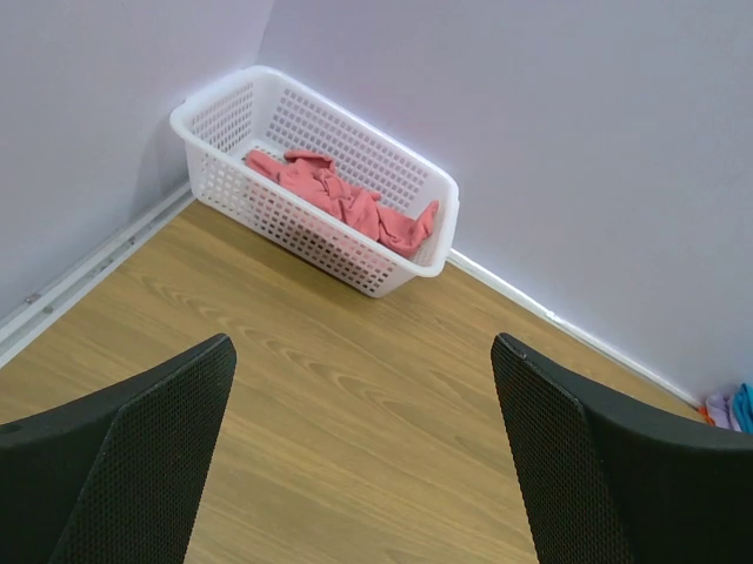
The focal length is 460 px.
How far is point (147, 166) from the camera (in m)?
0.529
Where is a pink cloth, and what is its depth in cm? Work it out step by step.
Location: (307, 175)
Opposite edges: (246, 157), (431, 233)
Apparent size = √((431 − 246)² + (233 − 157)²) = 200 px
True size ≈ 27.6 cm
Depth = focal length × true size / apparent size = 460 × 27.6 / 200 = 63.5 cm
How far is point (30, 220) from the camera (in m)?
0.391
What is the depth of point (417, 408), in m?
0.528
